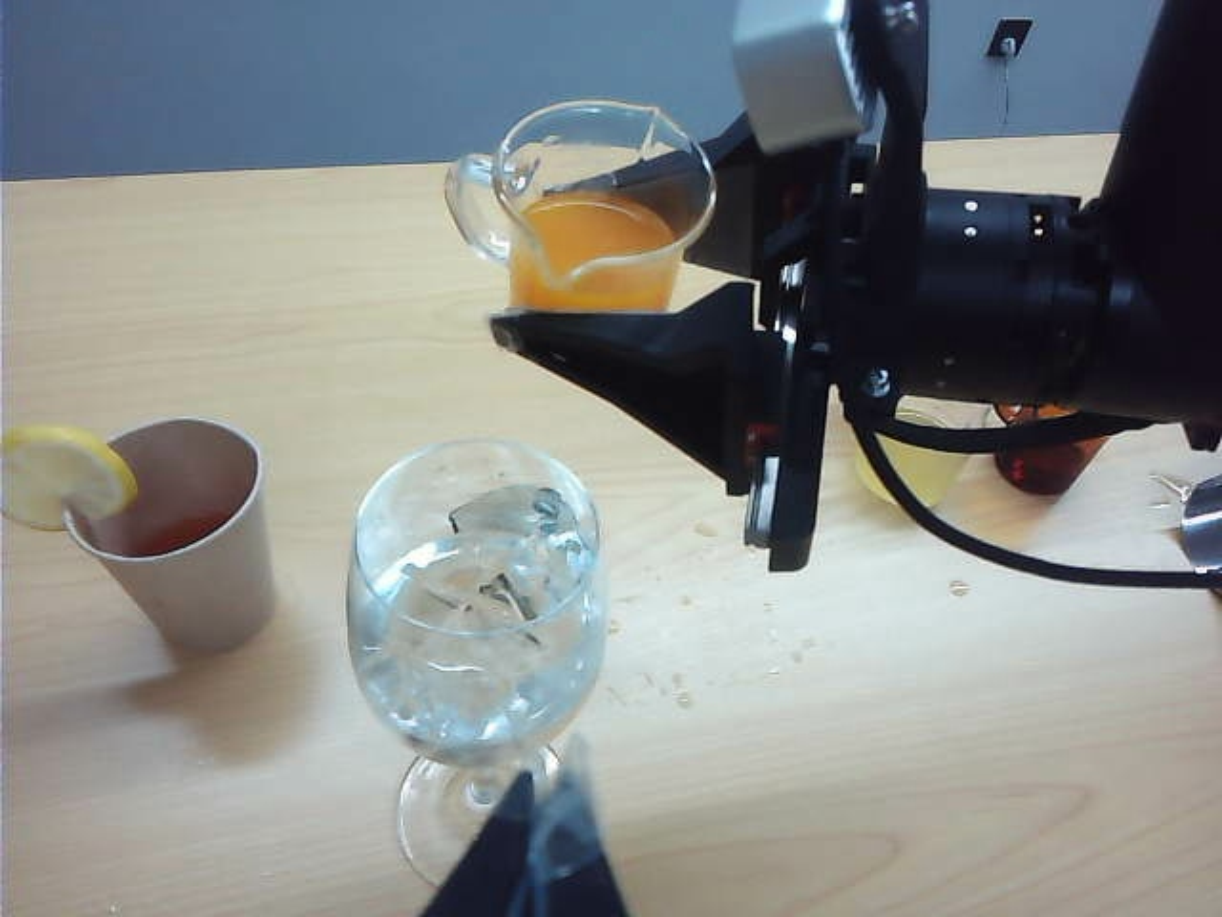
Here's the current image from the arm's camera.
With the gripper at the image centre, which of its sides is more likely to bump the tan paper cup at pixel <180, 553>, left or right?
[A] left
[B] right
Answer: A
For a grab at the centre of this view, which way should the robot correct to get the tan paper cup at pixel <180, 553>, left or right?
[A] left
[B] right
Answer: A
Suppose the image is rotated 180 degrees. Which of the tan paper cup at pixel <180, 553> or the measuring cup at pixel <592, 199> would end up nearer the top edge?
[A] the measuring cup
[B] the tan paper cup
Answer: B
